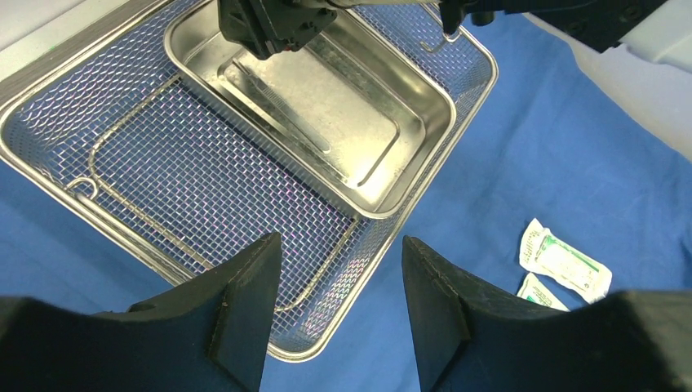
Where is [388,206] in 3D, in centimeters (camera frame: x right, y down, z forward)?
(3.8, 0.7, 31.8)

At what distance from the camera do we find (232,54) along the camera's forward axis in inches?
13.11

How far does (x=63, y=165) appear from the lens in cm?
26.4

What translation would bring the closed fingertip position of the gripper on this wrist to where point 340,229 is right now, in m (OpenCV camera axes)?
(-0.002, 0.011, 0.180)

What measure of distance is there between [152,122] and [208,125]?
0.045m

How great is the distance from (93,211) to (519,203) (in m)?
0.404

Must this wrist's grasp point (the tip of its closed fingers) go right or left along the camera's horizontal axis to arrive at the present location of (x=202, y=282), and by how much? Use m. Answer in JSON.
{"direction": "left", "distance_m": 0.035}

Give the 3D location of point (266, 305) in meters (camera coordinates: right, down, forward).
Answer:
(-0.028, 0.037, 0.123)

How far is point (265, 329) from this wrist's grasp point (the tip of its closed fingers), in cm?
4.7

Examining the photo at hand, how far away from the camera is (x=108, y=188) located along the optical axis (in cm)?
27.3

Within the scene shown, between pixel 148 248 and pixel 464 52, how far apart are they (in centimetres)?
34.6

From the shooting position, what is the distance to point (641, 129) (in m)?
0.520

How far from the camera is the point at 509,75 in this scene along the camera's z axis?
452mm

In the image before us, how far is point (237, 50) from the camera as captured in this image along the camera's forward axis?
336 millimetres

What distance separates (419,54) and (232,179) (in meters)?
0.245

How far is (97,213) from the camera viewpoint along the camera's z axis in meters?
0.209

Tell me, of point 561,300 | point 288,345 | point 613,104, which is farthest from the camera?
point 613,104

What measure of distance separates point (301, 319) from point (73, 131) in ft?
0.755

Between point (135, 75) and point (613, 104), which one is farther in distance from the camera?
point (613, 104)

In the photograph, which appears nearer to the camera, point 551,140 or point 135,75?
point 135,75

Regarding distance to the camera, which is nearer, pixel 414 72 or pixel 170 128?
pixel 170 128

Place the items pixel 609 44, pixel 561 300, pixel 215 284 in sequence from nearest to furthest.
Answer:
pixel 215 284
pixel 609 44
pixel 561 300

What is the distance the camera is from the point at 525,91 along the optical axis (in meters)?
0.451

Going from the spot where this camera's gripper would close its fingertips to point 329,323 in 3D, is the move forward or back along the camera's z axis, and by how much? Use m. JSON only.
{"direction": "forward", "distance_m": 0.094}

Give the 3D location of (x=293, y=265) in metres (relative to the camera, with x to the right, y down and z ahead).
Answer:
(-0.045, 0.058, 0.306)

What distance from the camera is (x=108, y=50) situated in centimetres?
24.2

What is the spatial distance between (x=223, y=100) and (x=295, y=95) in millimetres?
84
